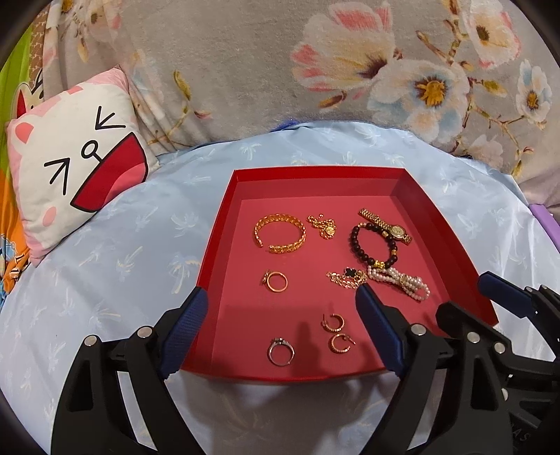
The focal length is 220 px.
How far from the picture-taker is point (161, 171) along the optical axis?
361mm

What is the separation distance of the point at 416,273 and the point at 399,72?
1.089ft

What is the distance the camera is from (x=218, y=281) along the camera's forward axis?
7.44 inches

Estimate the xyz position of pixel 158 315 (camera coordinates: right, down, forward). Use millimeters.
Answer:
(-121, 87, 175)

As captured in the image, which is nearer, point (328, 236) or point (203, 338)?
point (203, 338)

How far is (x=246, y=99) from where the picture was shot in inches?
14.08

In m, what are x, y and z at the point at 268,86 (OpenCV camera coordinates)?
(-0.021, -0.259, 0.334)

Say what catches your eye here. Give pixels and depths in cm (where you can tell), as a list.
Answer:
- dark bead bracelet [372,246]
- grey floral blanket [315,70]: 29.6 cm
- clover necklace [348,278]
- red tray [315,178]: 28.3 cm
- pearl bracelet [402,281]
- gold ring [276,281]

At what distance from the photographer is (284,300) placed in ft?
0.620

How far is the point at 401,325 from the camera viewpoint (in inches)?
2.84

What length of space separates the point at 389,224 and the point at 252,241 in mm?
172

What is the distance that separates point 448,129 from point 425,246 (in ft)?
0.986

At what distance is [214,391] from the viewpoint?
126 mm

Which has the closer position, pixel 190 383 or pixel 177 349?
pixel 177 349

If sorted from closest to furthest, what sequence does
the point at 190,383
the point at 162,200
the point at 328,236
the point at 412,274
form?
the point at 190,383 < the point at 412,274 < the point at 328,236 < the point at 162,200

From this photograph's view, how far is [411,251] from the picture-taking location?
0.717 feet

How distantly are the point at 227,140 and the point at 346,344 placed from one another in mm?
431

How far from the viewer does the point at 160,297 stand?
0.192m
